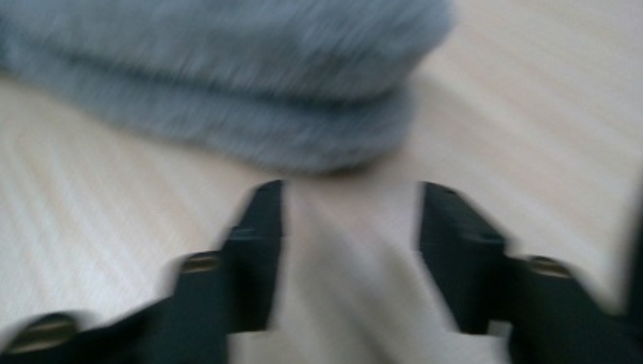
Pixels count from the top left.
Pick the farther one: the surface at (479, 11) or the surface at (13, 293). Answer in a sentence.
The surface at (479, 11) is further.
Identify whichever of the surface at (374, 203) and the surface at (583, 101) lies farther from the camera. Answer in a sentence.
The surface at (583, 101) is farther.
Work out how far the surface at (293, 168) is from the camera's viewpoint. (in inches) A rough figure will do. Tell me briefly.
5in from the camera.
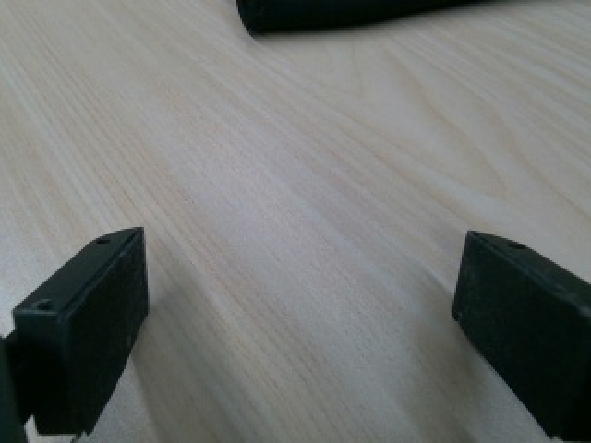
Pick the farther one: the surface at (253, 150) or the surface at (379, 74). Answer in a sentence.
The surface at (379, 74) is further.
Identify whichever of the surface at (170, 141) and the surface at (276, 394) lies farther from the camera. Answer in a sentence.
The surface at (170, 141) is farther.
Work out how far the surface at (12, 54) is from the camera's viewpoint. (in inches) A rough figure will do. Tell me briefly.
6in from the camera.
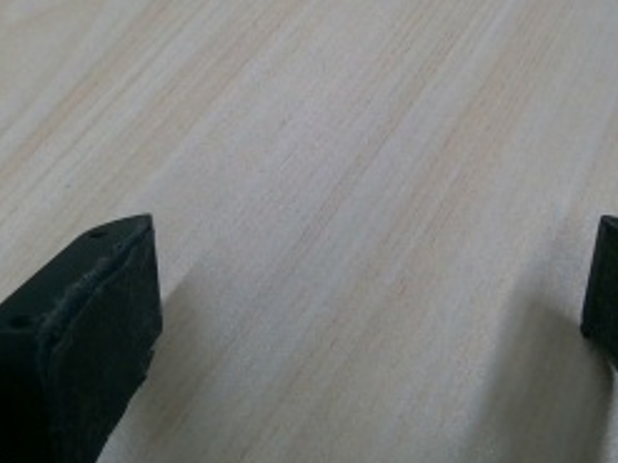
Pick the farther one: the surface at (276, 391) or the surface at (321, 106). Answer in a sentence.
The surface at (321, 106) is further.
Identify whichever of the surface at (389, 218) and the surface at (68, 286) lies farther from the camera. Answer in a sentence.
The surface at (389, 218) is farther.
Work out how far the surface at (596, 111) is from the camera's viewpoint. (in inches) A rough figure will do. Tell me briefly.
5in from the camera.
